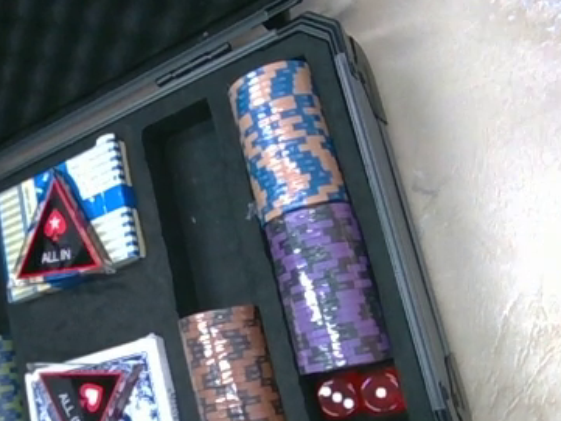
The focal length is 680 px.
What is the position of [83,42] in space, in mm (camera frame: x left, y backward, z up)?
(106, -358, 90)

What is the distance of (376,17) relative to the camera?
1.201 feet

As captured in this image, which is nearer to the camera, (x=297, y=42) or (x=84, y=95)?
(x=297, y=42)

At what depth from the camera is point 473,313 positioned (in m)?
0.33

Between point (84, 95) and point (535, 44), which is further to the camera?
point (84, 95)

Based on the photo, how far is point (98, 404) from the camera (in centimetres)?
31.9

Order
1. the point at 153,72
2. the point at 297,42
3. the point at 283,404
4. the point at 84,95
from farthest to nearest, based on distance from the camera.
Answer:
the point at 84,95 → the point at 153,72 → the point at 297,42 → the point at 283,404

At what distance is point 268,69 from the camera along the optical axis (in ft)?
1.01

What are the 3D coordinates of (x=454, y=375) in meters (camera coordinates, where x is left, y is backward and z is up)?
(-0.073, -0.306, -0.072)

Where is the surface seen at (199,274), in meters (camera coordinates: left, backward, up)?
(0.042, -0.344, -0.033)

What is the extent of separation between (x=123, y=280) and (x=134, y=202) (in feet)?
0.13

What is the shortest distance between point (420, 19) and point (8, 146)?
233mm

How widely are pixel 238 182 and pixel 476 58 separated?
12.5 cm

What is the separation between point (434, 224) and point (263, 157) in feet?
0.30

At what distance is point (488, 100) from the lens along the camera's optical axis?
33.9 centimetres

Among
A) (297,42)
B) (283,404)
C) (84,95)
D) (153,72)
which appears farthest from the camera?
(84,95)

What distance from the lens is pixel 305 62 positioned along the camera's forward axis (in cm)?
32.1

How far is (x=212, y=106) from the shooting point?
13.21 inches

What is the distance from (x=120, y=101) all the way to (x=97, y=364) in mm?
140

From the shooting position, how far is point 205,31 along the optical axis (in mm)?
345

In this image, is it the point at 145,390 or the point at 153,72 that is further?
the point at 153,72

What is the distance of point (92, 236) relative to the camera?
335mm

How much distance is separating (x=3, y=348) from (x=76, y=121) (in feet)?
0.45
